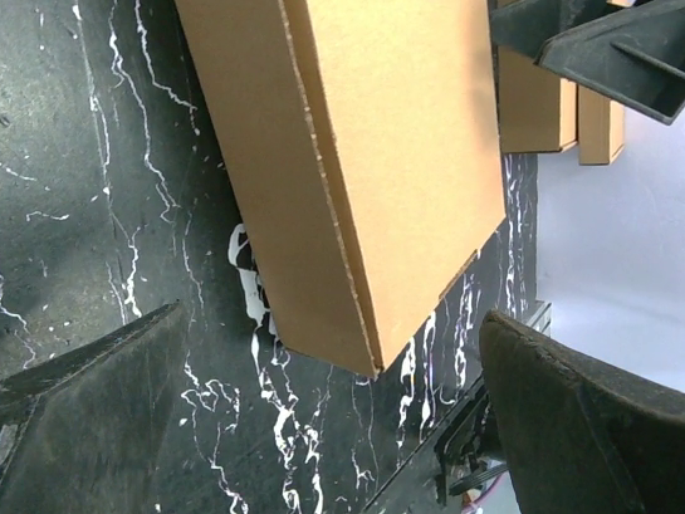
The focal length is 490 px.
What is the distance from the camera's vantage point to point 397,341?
0.227m

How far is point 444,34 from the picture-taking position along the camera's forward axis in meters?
0.243

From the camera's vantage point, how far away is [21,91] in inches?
5.86

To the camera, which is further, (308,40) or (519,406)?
(308,40)

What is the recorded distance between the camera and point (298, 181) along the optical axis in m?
0.190

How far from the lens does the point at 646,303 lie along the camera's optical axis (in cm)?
66.6

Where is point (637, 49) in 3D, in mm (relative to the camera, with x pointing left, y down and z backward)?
(-153, -108, -254)

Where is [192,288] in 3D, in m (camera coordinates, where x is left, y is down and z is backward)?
(0.063, 0.013, -0.208)

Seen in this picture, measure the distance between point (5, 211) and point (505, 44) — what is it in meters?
0.299

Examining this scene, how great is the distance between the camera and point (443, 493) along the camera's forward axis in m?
0.453

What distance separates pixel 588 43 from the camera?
0.817 ft

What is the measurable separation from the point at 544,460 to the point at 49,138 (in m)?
0.168

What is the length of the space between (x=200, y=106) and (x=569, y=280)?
648mm

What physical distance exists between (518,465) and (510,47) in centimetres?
28.6

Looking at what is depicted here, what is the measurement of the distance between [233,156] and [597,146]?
1.512ft

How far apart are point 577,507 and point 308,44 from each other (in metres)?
0.148

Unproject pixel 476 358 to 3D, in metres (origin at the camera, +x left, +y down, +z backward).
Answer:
(-0.139, 0.105, -0.509)

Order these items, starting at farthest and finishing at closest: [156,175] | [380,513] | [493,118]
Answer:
[380,513]
[493,118]
[156,175]

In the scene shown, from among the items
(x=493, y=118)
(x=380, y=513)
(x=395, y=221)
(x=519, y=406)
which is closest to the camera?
(x=519, y=406)

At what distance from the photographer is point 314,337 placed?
0.755 ft

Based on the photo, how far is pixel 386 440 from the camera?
36.0 centimetres

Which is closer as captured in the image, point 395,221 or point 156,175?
point 156,175

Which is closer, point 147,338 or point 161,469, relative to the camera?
point 147,338
